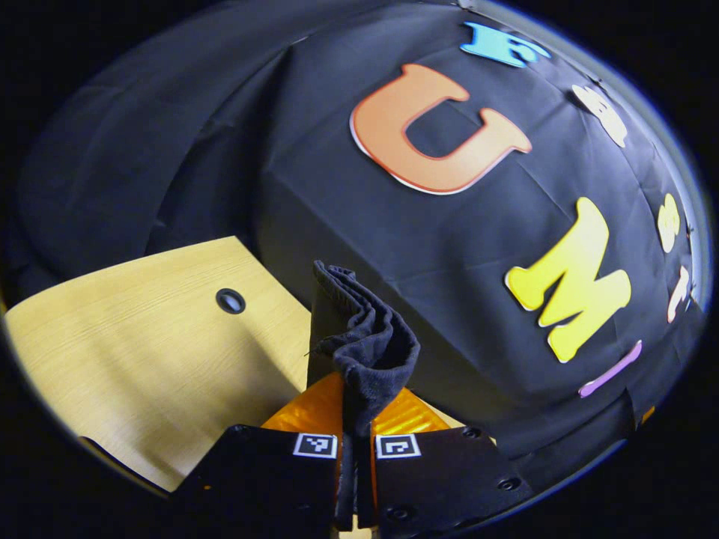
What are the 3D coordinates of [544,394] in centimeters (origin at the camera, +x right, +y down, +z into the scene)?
(50.4, 38.5, 41.7)

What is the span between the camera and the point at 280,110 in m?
0.37

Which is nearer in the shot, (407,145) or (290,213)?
(407,145)

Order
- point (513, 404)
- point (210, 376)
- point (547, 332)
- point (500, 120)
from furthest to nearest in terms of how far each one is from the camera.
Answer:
point (513, 404) > point (547, 332) > point (500, 120) > point (210, 376)

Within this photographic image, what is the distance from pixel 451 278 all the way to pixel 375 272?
0.454ft

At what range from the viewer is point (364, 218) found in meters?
0.41

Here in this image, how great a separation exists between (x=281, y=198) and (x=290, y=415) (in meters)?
0.44

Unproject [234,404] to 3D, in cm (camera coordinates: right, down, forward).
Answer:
(-15.0, 18.2, 21.5)

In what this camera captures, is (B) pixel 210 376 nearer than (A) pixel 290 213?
Yes

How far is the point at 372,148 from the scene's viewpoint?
1.239 ft

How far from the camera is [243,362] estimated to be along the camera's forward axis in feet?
0.92

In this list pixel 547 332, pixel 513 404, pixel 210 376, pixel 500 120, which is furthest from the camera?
pixel 513 404

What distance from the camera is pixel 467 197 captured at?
36.5cm

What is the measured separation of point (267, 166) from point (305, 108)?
6.18 inches

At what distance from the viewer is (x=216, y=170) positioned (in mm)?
437

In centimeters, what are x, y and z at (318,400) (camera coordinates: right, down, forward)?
(-1.9, 6.9, 9.6)

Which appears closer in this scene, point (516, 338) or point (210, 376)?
point (210, 376)

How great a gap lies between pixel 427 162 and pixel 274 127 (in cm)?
31.6

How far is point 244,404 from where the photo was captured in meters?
0.23

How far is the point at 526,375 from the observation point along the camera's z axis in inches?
16.32

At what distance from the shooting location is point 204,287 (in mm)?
330

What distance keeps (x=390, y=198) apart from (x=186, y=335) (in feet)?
1.30

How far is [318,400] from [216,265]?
1.288 feet
